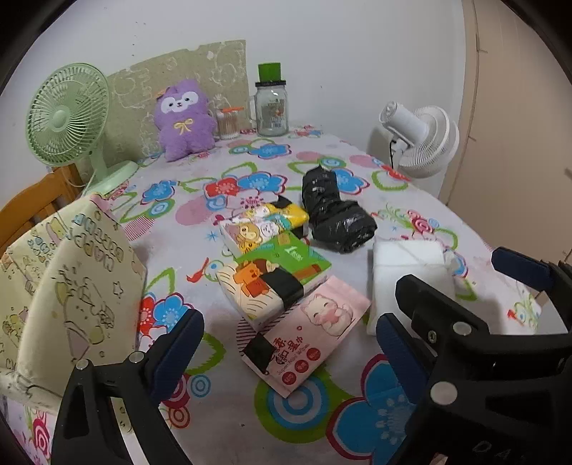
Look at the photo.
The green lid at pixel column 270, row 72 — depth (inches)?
14.4 inches
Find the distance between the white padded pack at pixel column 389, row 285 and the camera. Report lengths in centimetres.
14.7 centimetres
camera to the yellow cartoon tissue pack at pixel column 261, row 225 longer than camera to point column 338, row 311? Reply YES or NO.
YES
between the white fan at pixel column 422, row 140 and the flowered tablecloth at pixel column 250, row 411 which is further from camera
The white fan
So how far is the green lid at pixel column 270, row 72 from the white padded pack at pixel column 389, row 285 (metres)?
0.484 metres
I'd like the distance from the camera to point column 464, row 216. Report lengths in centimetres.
91.9 centimetres
